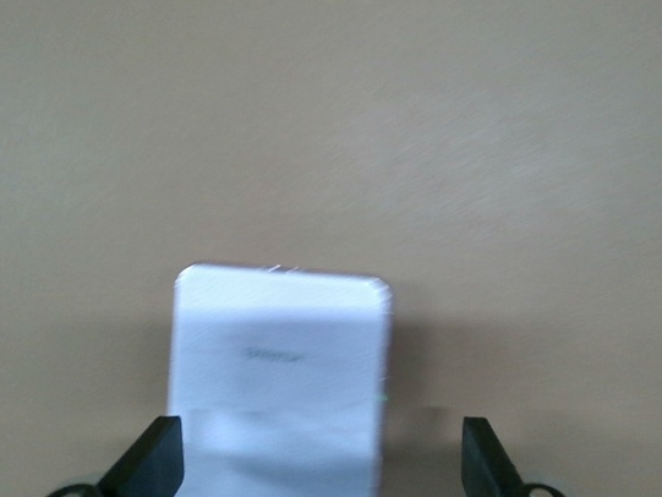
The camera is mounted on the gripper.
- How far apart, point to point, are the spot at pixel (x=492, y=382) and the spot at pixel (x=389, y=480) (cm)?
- about 5.2 centimeters
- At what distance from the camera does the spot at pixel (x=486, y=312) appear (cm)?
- about 16.6 centimeters
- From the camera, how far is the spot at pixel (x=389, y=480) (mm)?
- about 172 millimeters
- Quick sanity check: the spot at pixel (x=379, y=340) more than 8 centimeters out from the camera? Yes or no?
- yes
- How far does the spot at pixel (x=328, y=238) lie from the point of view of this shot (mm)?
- about 174 millimeters
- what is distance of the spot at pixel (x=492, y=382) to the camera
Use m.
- about 0.166 meters
